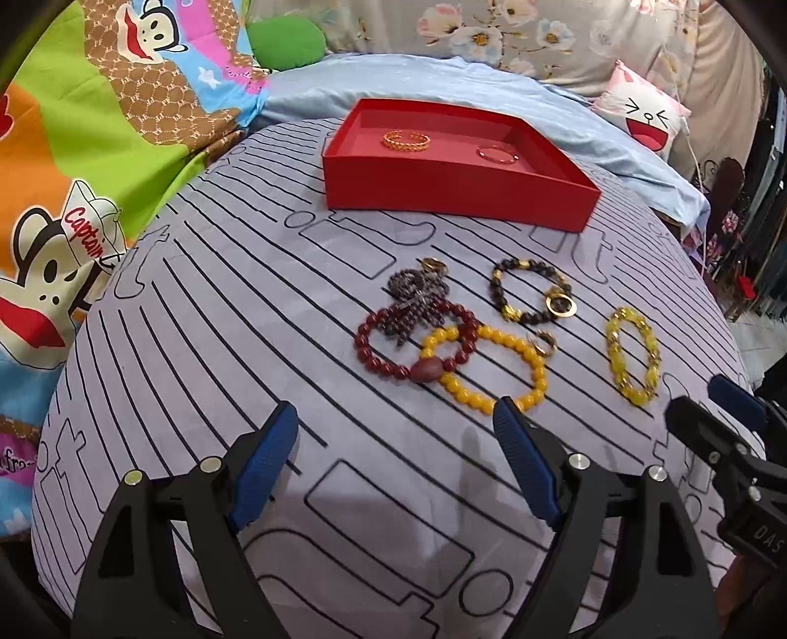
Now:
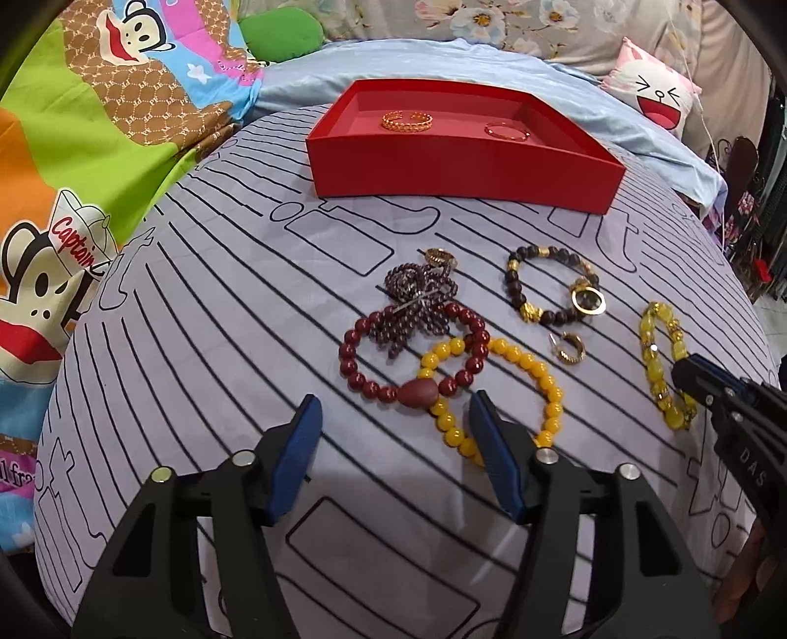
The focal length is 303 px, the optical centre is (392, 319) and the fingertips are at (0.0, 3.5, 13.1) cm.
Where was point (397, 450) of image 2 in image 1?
[402, 421]
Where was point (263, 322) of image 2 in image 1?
[283, 314]
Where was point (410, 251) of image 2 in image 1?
[410, 260]
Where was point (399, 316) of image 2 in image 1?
[404, 312]
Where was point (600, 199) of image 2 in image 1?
[576, 219]
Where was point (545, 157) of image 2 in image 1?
[528, 182]
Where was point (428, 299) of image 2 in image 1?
[427, 297]
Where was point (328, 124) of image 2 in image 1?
[337, 142]
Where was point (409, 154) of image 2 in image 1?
[410, 176]
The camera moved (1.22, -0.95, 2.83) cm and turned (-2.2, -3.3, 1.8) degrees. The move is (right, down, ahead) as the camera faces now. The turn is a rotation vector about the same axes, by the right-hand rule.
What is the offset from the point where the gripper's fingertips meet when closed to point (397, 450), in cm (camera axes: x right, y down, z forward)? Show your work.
Match in image 1: (402, 421)
Lens distortion: too large to triangulate
Depth by eye ~ 11.2 cm
Right of the camera ~ 0.2 cm
Down from the camera ~ 5.2 cm
Offset = (right, down, depth) - fingertips = (0.2, 5.2, 11.2) - (0.0, 3.5, 13.1) = (0.2, 1.7, -1.9) cm
If I closed now, would that point be between the fingertips? maybe
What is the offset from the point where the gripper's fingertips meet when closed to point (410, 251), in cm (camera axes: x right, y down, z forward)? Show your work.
Match in image 1: (410, 260)
Lens distortion: small
With the camera's turn undone = (410, 260) rotated by (2.2, 3.3, -1.8) degrees = (426, 247)
Shift in x = 426 - 410 = 16 px
Pixels from centre = 426 - 392 = 34 px
Depth = (focal length * move right - pixels from centre * move ahead) / shift = (303 * 1.22 - 34 * 2.83) / 16 = (369.66 - 96.22) / 16 = 273.44 / 16 = 17.1 cm
Right of the camera = (x - centre x) * depth / focal length = (410 - 392) * 17.1 / 303 = 1.0 cm
Down from the camera = (y - centre y) * depth / focal length = (251 - 319) * 17.1 / 303 = -3.8 cm
Offset = (right, down, depth) - fingertips = (1.0, -3.8, 17.1) - (0.0, 3.5, 13.1) = (1.0, -7.3, 4.0) cm
If I closed now, would that point be between the fingertips? no
